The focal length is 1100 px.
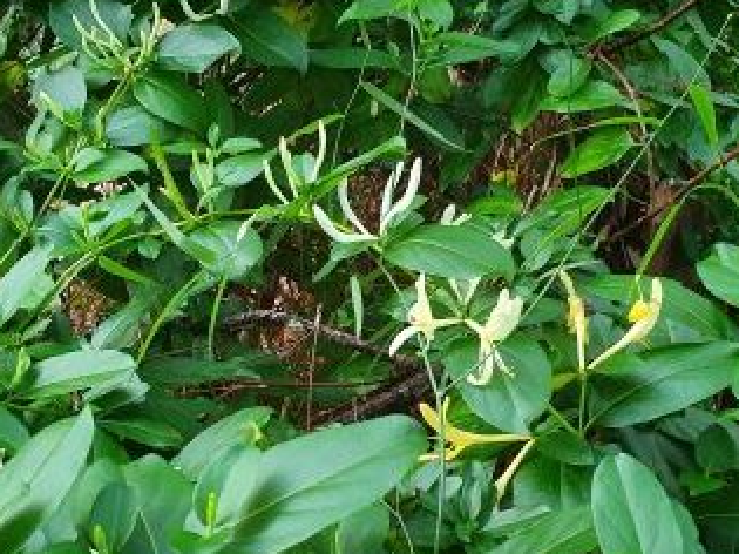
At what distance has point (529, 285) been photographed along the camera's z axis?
595mm

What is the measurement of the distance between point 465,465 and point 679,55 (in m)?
0.48

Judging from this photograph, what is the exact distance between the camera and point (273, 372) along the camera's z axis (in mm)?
773

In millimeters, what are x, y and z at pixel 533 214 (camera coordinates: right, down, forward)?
(102, -39, 687)

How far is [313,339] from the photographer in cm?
79

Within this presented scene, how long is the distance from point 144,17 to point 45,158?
140 millimetres

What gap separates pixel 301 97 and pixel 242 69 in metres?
0.06

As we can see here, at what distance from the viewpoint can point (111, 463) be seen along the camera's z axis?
431 millimetres

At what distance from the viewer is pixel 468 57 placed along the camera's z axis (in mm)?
743

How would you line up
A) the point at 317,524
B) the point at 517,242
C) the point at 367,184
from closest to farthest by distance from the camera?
the point at 317,524, the point at 517,242, the point at 367,184

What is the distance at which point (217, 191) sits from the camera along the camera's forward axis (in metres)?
0.62

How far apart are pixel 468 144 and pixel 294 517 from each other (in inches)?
23.1

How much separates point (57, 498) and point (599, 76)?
0.64 m

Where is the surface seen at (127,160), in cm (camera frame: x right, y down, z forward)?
(-15, -7, 68)

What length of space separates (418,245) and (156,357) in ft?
0.71

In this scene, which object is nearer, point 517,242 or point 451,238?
point 451,238

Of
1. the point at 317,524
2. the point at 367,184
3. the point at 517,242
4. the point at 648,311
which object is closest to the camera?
the point at 317,524

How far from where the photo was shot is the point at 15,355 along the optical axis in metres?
0.57

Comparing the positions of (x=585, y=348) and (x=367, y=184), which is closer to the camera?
(x=585, y=348)

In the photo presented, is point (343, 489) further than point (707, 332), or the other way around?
point (707, 332)

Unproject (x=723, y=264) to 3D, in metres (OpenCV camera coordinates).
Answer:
(0.17, -0.01, 0.55)

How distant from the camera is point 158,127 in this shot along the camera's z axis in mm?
717

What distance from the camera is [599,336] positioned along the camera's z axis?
1.81 feet
